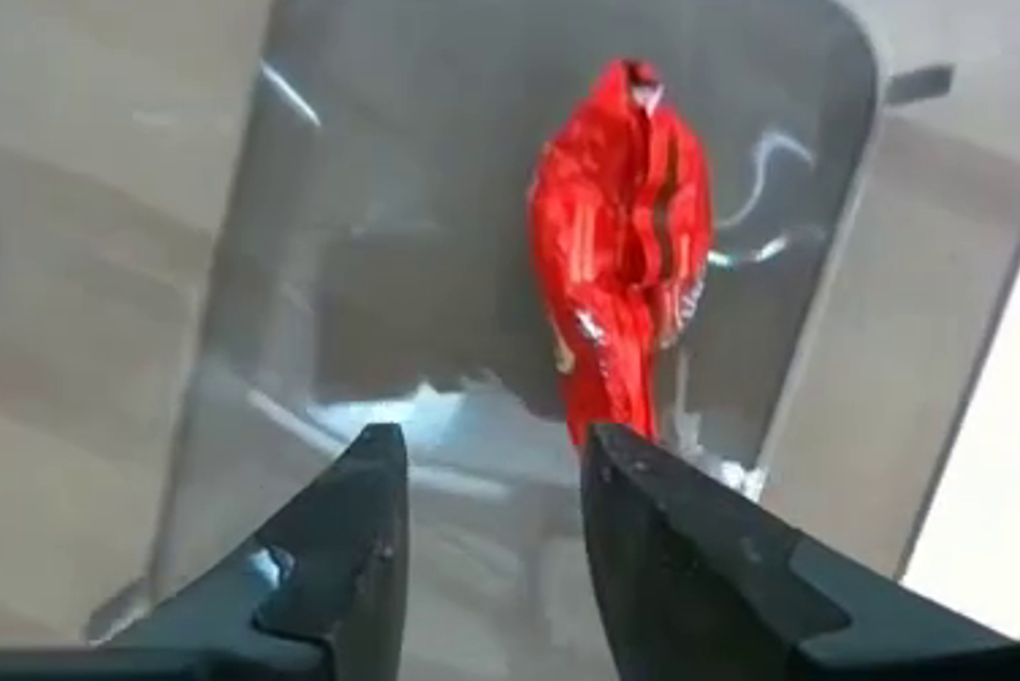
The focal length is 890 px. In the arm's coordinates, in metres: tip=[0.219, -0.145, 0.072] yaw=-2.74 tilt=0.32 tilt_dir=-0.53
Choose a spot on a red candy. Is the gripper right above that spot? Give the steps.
Red candy: pixel (619, 218)
Going straight down, the gripper lands at: (547, 391)
Gap right in the image ≈ 0.012 m
Gap up in the image ≈ 0.032 m
Image right, in the arm's axes = (cos(yaw), sin(yaw)) = (cos(-2.74), sin(-2.74)) = (-0.920, -0.391)
Image up, in the arm's axes = (-sin(yaw), cos(yaw)) = (0.391, -0.920)
Move = gap right × image right + gap up × image up = 0.012 × (-0.920, -0.391) + 0.032 × (0.391, -0.920) = (0.001, -0.034) m
New position = tip + move = (0.219, -0.145) + (0.001, -0.034) = (0.220, -0.179) m
Length of the move = √(0.001² + (-0.034)²) = 0.034 m
Lined up (within 0.02 m)? 0.034 ≥ 0.02, so no
